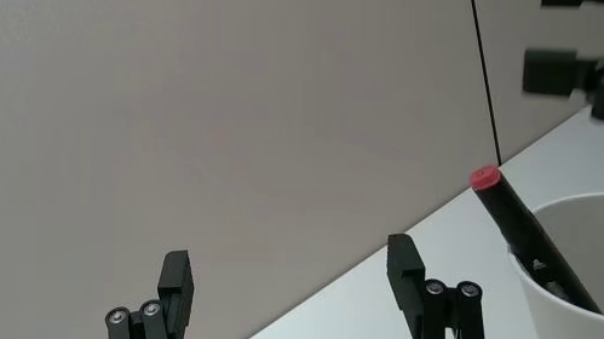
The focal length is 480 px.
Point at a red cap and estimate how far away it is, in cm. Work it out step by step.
Position in the image: (484, 177)
Edge pixels: (471, 184), (499, 170)
Size in pixels = √((499 - 471)² + (184 - 170)²) = 31 px
True size ≈ 1.4 cm
Depth = focal length × true size / size in pixels = 480 × 1.4 / 31 = 21.7 cm
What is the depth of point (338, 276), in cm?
41.0
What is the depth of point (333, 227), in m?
0.40
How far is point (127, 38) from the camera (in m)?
0.30
